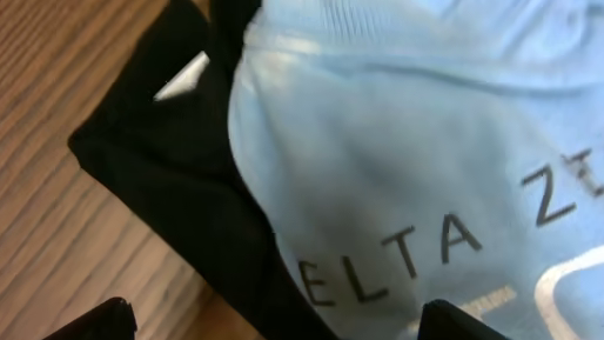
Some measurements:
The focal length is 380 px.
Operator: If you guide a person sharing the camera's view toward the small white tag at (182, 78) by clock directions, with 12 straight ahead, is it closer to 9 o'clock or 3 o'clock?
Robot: 9 o'clock
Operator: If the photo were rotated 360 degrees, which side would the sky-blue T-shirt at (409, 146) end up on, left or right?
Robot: right
